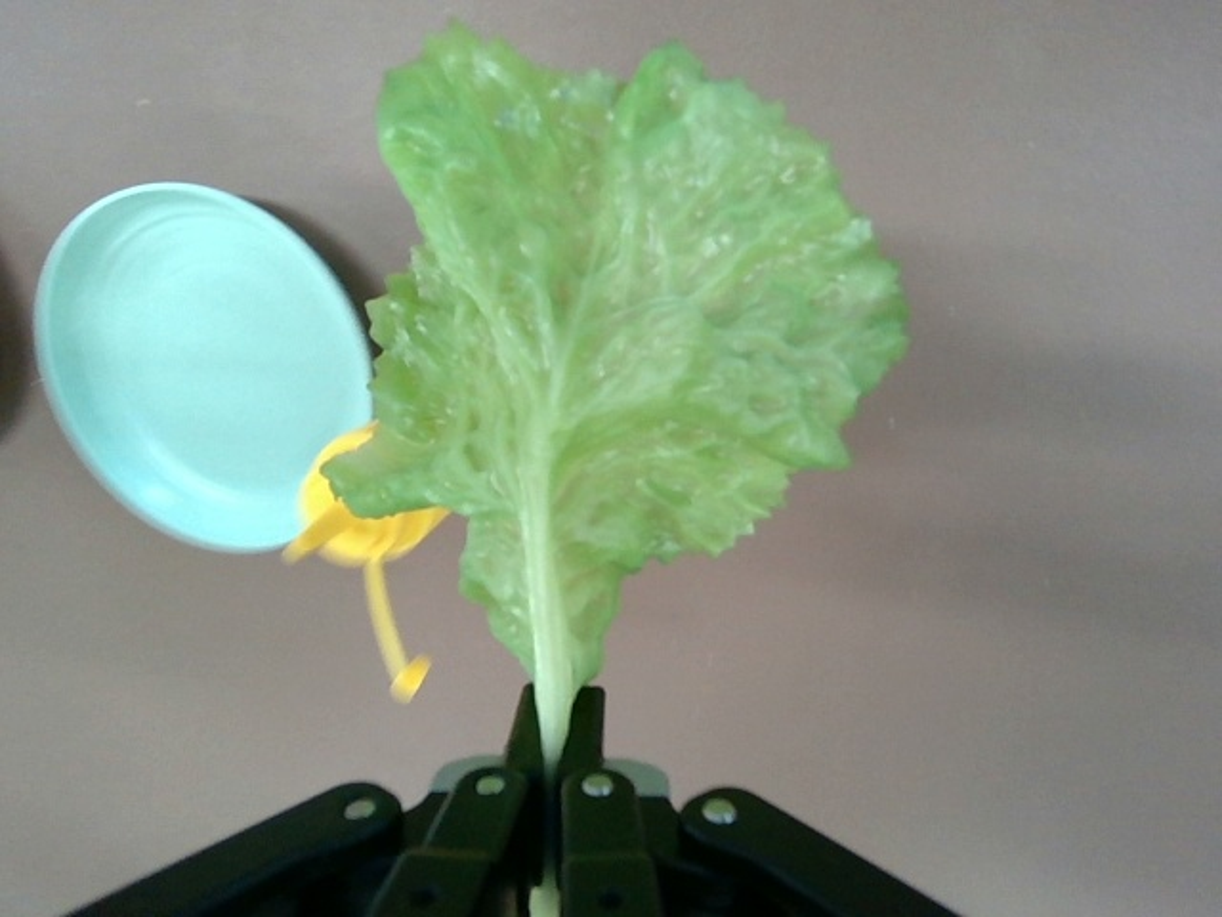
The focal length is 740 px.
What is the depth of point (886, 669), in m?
0.398
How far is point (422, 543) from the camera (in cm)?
42.8
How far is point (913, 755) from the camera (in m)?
0.411
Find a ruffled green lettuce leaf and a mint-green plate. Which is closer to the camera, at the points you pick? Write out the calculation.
Ruffled green lettuce leaf: at (611, 363), depth: about 16.1 cm
Mint-green plate: at (191, 363), depth: about 41.1 cm
Comparison: 16.1 < 41.1
Closer: ruffled green lettuce leaf
